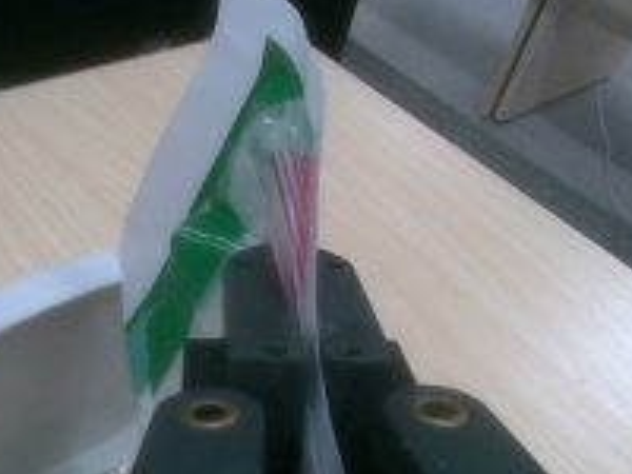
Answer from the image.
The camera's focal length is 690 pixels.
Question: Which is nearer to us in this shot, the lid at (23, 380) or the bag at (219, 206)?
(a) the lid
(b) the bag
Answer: b

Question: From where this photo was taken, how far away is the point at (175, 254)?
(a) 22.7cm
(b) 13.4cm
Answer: b

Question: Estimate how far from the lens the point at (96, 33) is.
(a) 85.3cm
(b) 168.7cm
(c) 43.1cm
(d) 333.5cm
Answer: a

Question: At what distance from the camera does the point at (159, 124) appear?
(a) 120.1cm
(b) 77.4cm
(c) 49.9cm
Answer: c

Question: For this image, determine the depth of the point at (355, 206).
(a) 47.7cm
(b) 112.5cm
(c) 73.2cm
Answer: a

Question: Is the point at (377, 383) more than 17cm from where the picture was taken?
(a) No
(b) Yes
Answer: a

